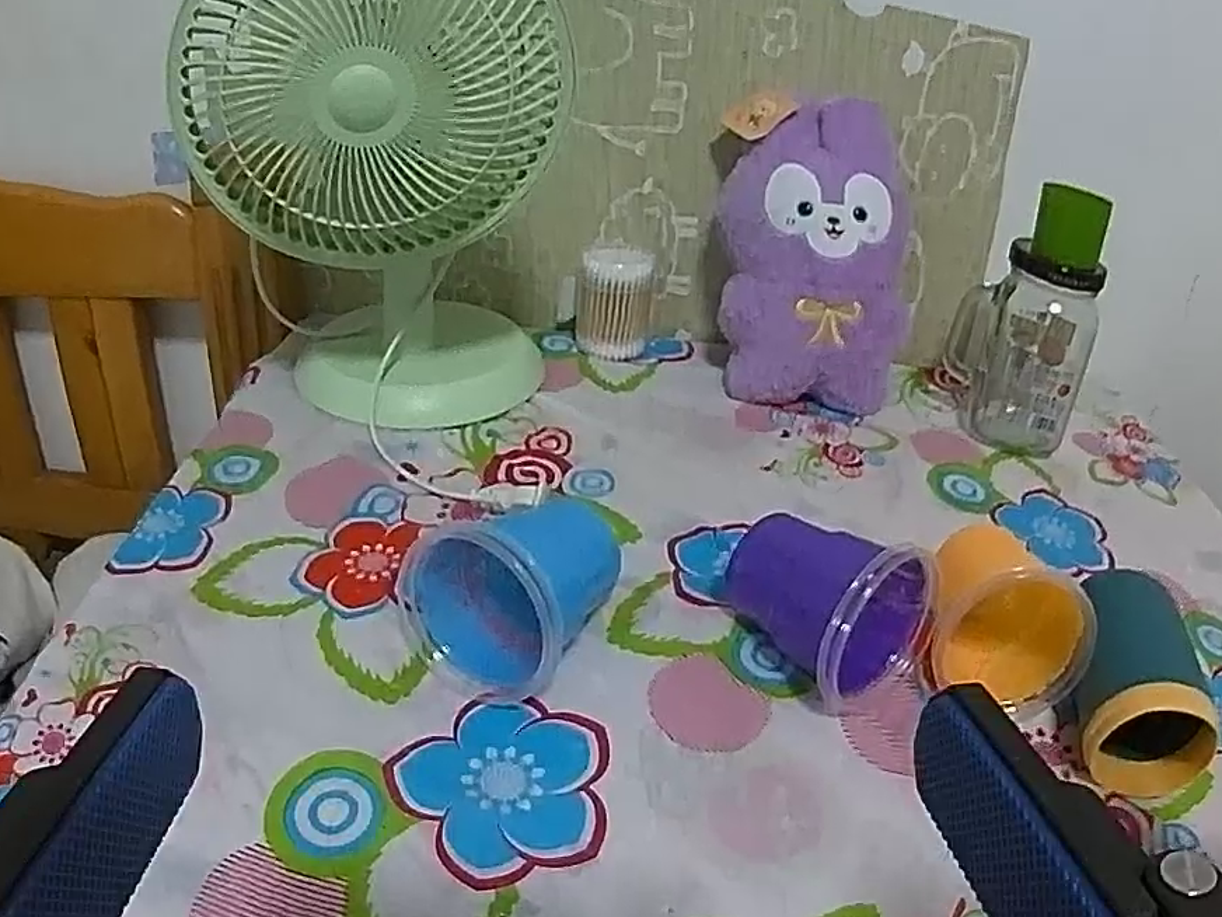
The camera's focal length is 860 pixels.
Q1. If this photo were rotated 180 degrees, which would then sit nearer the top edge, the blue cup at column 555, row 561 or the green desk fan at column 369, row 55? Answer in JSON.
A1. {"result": "the blue cup"}

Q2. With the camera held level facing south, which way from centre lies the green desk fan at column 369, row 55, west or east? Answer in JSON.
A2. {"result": "east"}

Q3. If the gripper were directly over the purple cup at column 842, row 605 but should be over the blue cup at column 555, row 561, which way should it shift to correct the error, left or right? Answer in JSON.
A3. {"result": "left"}

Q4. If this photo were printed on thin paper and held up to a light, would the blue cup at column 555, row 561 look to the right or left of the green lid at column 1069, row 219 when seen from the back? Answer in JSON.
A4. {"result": "right"}

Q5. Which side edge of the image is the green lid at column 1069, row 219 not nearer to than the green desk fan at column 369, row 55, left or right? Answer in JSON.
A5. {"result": "left"}

